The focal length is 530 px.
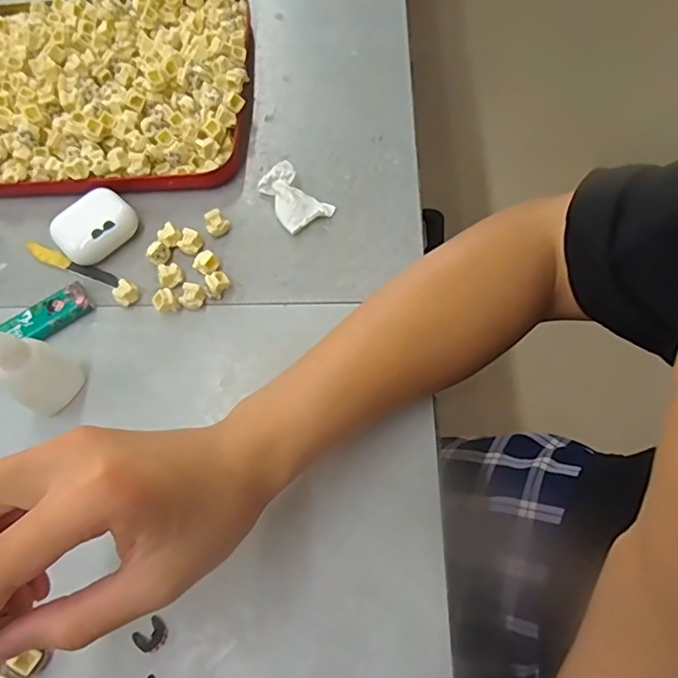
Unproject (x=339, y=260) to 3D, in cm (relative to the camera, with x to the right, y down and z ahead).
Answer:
(0.0, -5.1, 35.3)

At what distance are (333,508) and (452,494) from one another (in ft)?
0.700

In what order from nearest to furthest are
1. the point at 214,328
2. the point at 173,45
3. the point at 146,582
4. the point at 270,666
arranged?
the point at 146,582
the point at 270,666
the point at 214,328
the point at 173,45

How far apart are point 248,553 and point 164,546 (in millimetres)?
95

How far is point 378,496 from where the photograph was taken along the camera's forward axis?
11.18 inches

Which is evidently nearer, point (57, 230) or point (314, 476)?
point (314, 476)

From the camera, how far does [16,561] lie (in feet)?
0.518

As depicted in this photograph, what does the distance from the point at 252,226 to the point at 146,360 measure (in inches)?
4.70

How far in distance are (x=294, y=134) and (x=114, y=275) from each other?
0.167 metres

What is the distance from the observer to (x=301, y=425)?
9.38 inches

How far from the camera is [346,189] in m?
0.376

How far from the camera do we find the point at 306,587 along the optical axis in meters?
0.266

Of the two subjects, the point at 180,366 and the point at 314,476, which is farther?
the point at 180,366

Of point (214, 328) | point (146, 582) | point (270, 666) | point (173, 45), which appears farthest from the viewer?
point (173, 45)

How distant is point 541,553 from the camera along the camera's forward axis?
17.24 inches

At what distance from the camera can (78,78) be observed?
397mm

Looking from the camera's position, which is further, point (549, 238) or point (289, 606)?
point (549, 238)

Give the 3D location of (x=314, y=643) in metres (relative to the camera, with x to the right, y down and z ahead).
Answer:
(-0.012, 0.150, 0.255)

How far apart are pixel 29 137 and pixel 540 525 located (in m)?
0.483

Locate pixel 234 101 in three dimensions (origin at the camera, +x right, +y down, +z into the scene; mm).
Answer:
(-75, -170, 385)

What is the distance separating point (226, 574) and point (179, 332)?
149 millimetres

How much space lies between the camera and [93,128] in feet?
1.190

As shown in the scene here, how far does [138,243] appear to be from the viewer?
0.364 m
